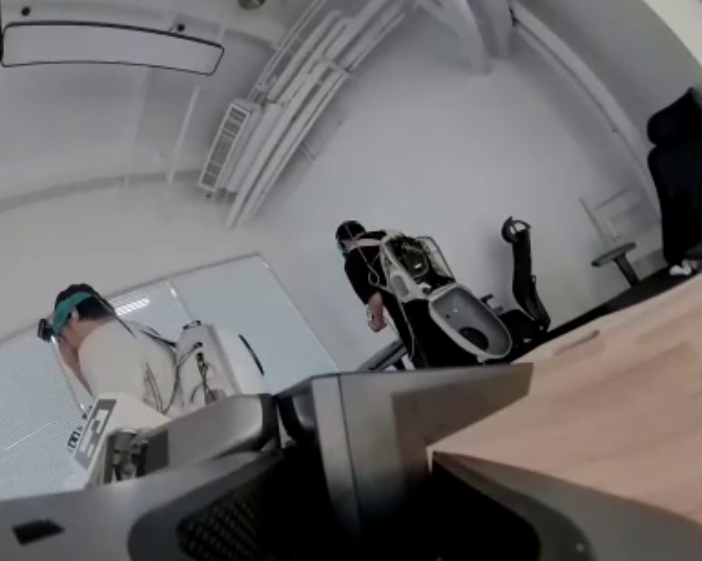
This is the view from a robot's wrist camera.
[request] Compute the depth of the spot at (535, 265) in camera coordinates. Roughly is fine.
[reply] 6 feet
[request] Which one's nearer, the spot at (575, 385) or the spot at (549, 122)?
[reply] The spot at (575, 385)
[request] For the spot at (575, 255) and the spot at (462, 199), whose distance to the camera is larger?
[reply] The spot at (462, 199)
